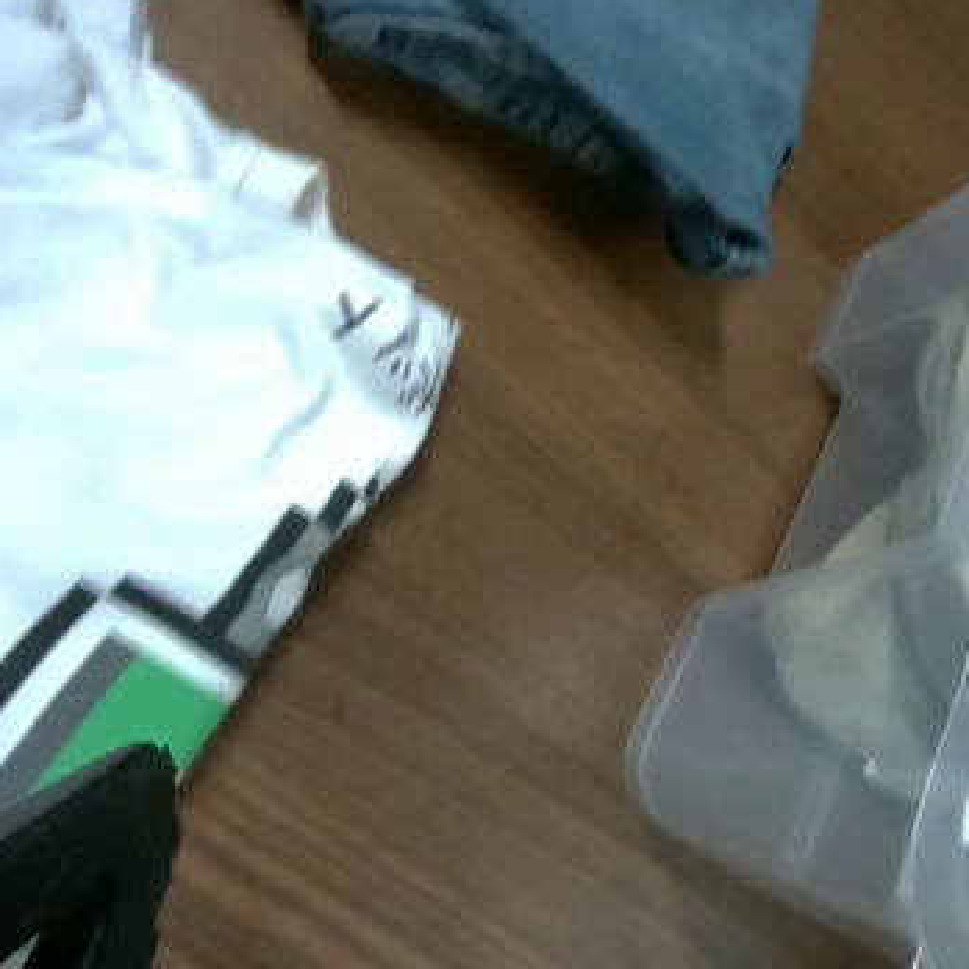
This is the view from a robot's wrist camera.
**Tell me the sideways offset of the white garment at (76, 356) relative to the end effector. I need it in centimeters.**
Left by 11.4 cm

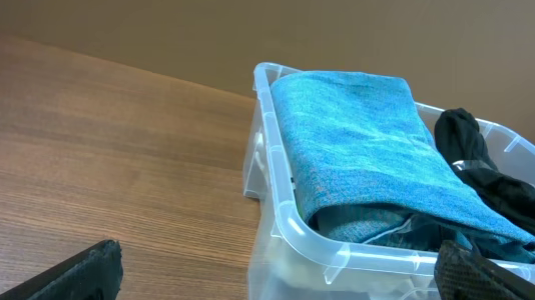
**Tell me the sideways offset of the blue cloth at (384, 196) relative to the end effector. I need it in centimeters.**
Right by 6.7 cm

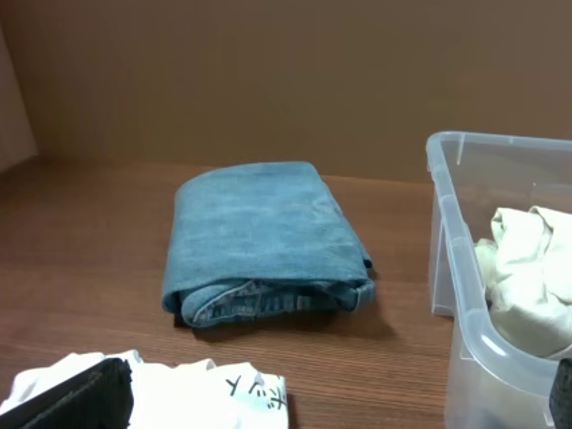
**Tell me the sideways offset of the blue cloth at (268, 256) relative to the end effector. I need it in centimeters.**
Left by 6.2 cm

